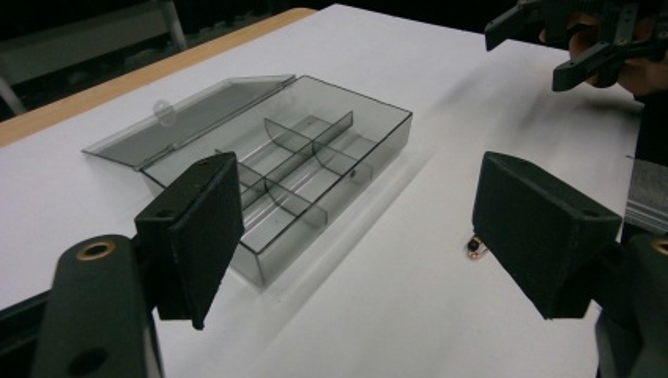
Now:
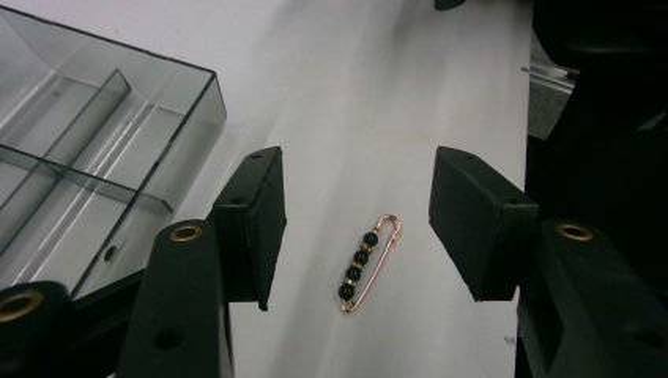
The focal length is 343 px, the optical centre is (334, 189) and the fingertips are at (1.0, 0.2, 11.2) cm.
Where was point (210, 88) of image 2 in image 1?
[404, 123]
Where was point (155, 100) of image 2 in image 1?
[363, 132]
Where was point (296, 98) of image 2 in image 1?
[448, 146]
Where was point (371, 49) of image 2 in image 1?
[505, 126]
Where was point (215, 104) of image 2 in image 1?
[401, 135]
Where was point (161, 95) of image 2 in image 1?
[369, 129]
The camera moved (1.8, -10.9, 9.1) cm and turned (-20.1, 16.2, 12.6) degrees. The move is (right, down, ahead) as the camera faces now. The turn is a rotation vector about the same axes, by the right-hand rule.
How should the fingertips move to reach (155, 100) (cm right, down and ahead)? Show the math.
Match in image 1: (363, 132)
Lens distortion: small
Corrected for the turn = (363, 132) rotated by (20.1, -16.2, -12.6) degrees = (232, -3)
Parallax in y = -3 - 100 = -103 px
Pixels from centre = -3 - 189 = -192 px
Depth = (focal length * move down - pixels from centre * move ahead) / parallax = (343 * (-10.9) - (-192) * 9.1) / (-103) = (-3738.7 - (-1747.2)) / (-103) = -1991.5 / (-103) = 19.3 cm
Right of the camera ~ -10.2 cm
Down from the camera ~ -5.1 cm
From the fingertips = (right, down, depth) - fingertips = (-10.2, -5.1, 19.3) - (1.0, 0.2, 11.2) = (-11.2, -5.3, 8.1) cm
Would the fingertips close on that exact spot? no
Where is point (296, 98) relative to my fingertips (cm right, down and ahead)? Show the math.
Match in image 1: (448, 146)
Lens distortion: small
Corrected for the turn = (448, 146) rotated by (20.1, -16.2, -12.6) degrees = (327, 2)
Parallax in y = 2 - 98 = -96 px
Pixels from centre = 2 - 189 = -187 px
Depth = (focal length * move down - pixels from centre * move ahead) / parallax = (343 * (-10.9) - (-187) * 9.1) / (-96) = (-3738.7 - (-1701.7)) / (-96) = -2037 / (-96) = 21.2 cm
Right of the camera = (x - centre x) * depth / focal length = (296 - 334) * 21.2 / 343 = -2.3 cm
Down from the camera = (y - centre y) * depth / focal length = (98 - 189) * 21.2 / 343 = -5.6 cm
From the fingertips = (right, down, depth) - fingertips = (-2.3, -5.6, 21.2) - (1.0, 0.2, 11.2) = (-3.3, -5.8, 10.0) cm
Would the fingertips close on that exact spot? no
